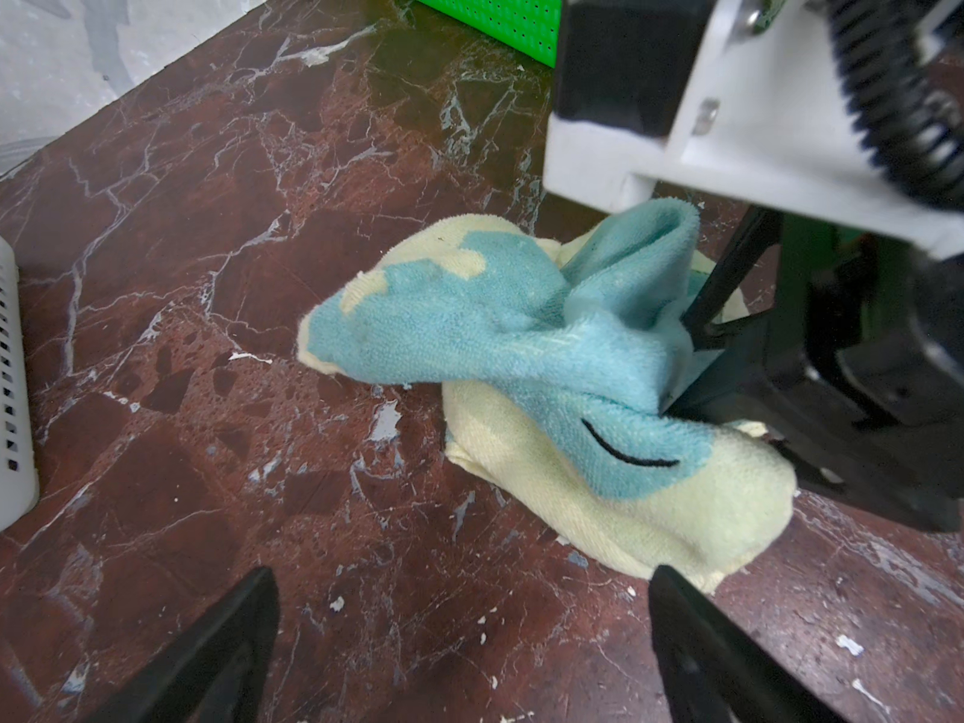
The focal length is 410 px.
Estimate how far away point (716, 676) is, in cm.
6.9
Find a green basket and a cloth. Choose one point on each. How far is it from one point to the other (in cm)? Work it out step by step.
Green basket: pixel (535, 26), depth ≈ 25.7 cm
Cloth: pixel (551, 337), depth ≈ 12.9 cm
Difference across the image ≈ 19.1 cm
Depth difference = 25.7 − 12.9 = 12.8 cm
Distance = √(difference across the image² + depth difference²) = √(19.1² + 12.8²) = 23.0 cm
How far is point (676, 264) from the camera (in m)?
0.171
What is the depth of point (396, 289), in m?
0.153
